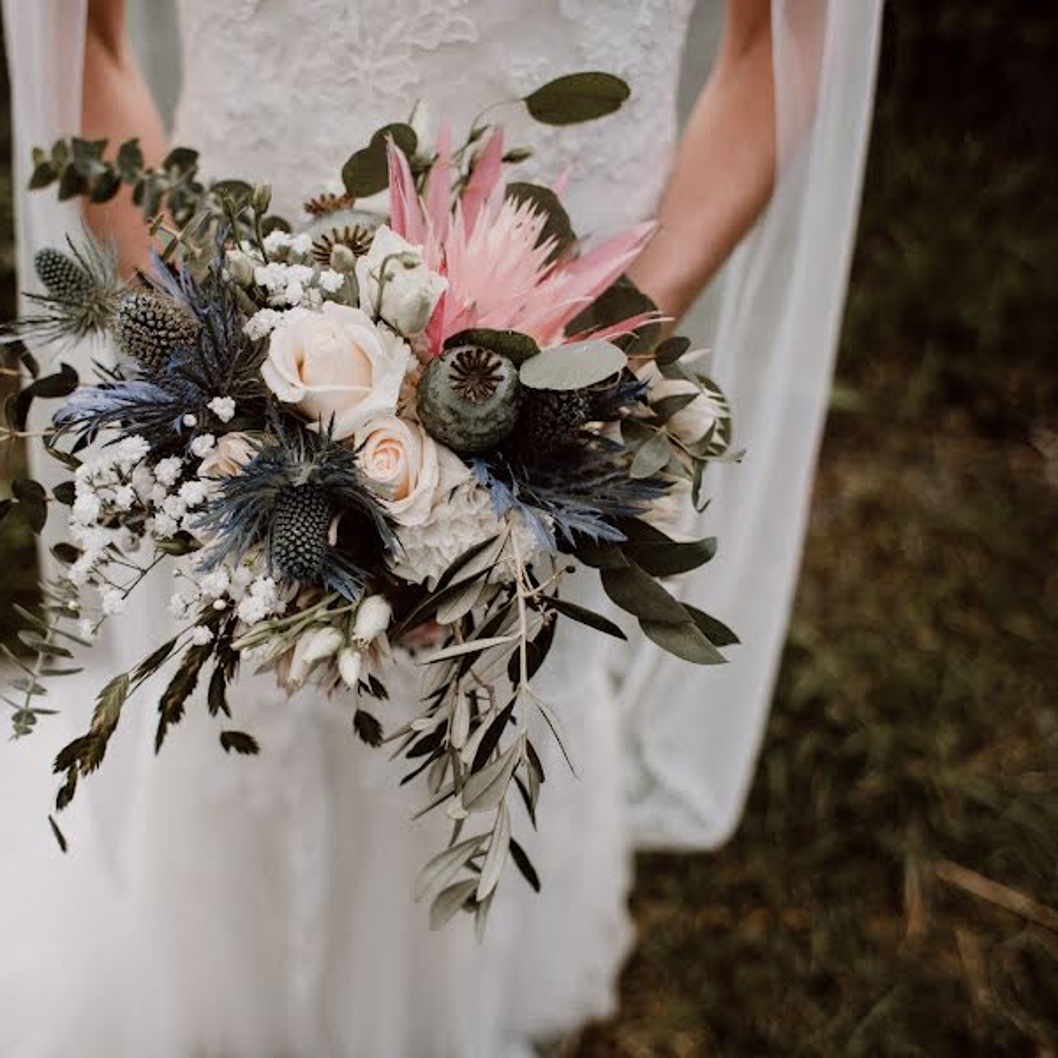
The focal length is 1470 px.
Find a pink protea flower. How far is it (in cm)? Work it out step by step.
Location: (499, 253)
Edge pixels: (390, 182), (633, 327)
Size in pixels = √((633 - 390)² + (327 - 182)²) = 283 px
Physical size ≈ 11.1 cm
Depth = focal length · physical size / size in pixels = 1470 · 11.1 / 283 = 57.7 cm
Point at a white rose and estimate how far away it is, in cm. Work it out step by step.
Location: (335, 367)
Edge pixels: (267, 353), (402, 381)
Size in pixels = √((402 - 267)² + (381 - 353)²) = 138 px
Physical size ≈ 5.2 cm
Depth = focal length · physical size / size in pixels = 1470 · 5.2 / 138 = 55.4 cm
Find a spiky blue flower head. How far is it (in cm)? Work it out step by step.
Location: (297, 508)
Edge pixels: (221, 484), (397, 543)
Size in pixels = √((397 - 221)² + (543 - 484)²) = 186 px
Physical size ≈ 7.0 cm
Depth = focal length · physical size / size in pixels = 1470 · 7.0 / 186 = 55.3 cm
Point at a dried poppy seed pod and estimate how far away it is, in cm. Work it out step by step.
Location: (469, 399)
Edge pixels: (462, 454), (476, 346)
Size in pixels = √((476 - 462)² + (454 - 346)²) = 109 px
Physical size ≈ 4.1 cm
Depth = focal length · physical size / size in pixels = 1470 · 4.1 / 109 = 55.3 cm
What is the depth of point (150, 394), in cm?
56.9
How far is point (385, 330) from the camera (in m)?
0.56
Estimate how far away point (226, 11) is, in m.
0.73
